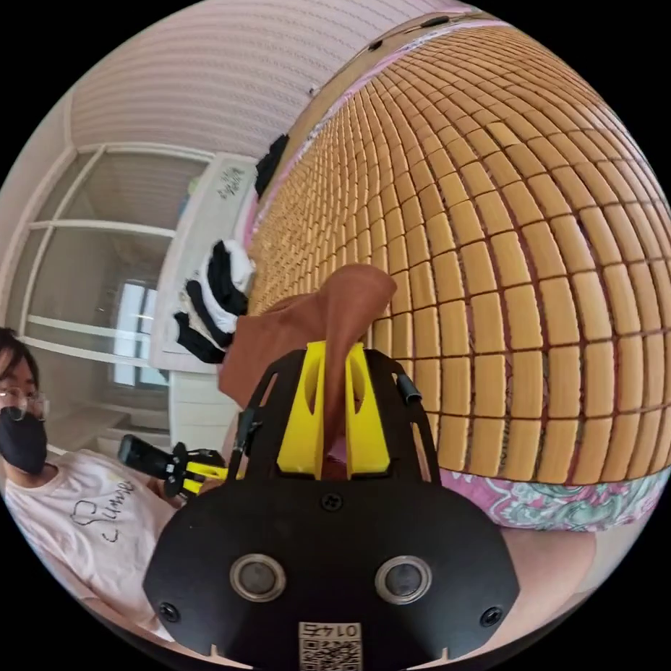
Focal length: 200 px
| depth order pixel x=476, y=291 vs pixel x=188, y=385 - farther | Pixel x=188, y=385. |
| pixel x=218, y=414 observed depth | 1286 mm. |
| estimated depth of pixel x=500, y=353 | 108 mm. |
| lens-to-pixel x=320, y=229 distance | 357 mm. |
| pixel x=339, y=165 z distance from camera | 340 mm. |
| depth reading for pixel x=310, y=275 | 355 mm. |
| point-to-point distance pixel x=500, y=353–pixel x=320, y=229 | 354 mm. |
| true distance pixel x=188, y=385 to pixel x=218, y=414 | 311 mm. |
